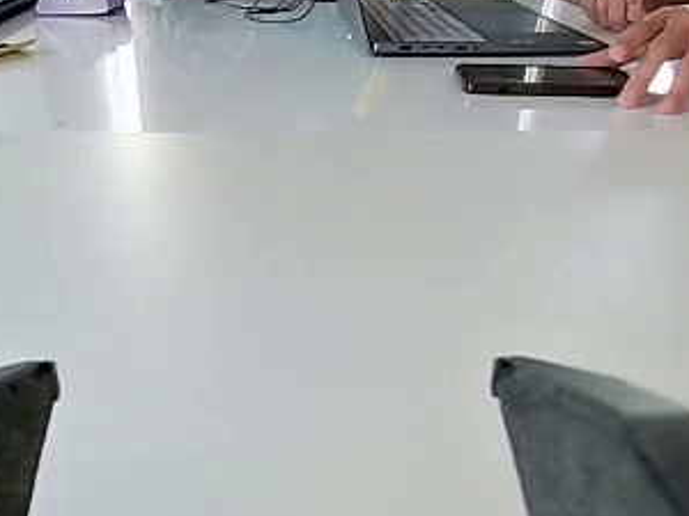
Say which is more distant from the camera: the spot at (x=180, y=163) or the spot at (x=226, y=455). Answer: spot at (x=180, y=163)
Taking the spot at (x=166, y=402) as the closer one, how much farther is the spot at (x=65, y=170)? Use cm. Round it. Answer: 18
What's the spatial distance between the spot at (x=166, y=402) and the spot at (x=290, y=501)? Use cm. Round it. Answer: 6
Which object has the greater depth, the spot at (x=164, y=200) or the spot at (x=290, y=501)? Answer: spot at (x=164, y=200)
